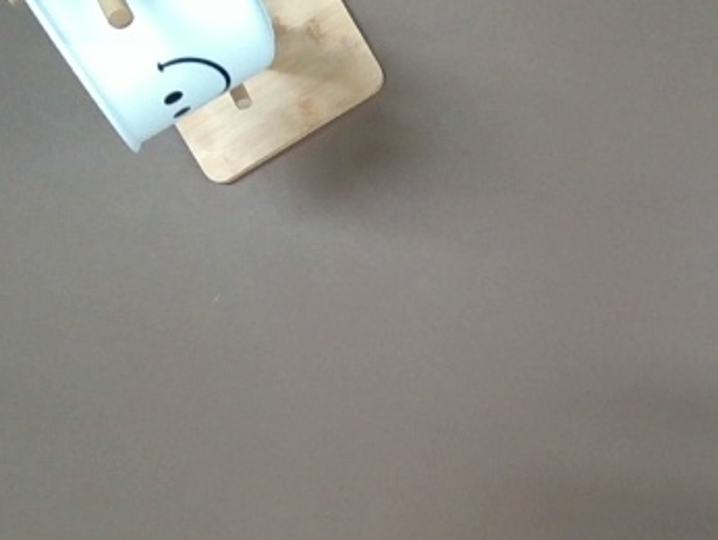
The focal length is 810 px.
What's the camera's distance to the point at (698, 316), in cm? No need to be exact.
about 61 cm
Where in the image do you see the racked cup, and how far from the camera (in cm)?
(148, 17), 38 cm
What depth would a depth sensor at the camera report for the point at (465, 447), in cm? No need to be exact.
about 64 cm
